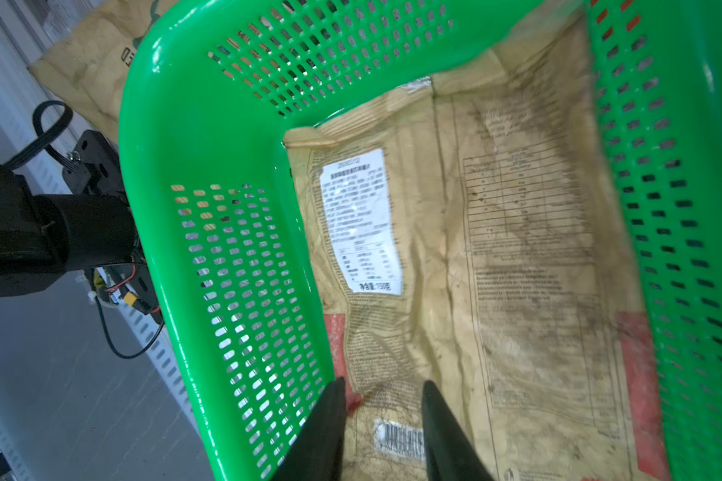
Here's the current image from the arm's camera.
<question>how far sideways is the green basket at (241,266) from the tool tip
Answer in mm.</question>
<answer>left by 98</answer>
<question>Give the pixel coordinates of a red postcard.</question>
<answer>No red postcard visible.</answer>
